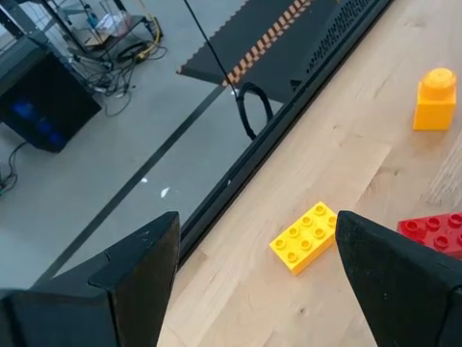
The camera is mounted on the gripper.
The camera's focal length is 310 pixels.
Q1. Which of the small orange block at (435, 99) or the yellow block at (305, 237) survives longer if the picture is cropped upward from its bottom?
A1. the small orange block

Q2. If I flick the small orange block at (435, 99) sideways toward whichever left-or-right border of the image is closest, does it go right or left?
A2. right

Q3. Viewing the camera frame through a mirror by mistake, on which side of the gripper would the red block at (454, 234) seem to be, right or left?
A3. left

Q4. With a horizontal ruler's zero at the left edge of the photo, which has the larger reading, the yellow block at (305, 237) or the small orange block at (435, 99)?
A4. the small orange block

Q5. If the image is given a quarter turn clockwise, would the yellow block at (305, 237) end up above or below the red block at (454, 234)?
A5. above

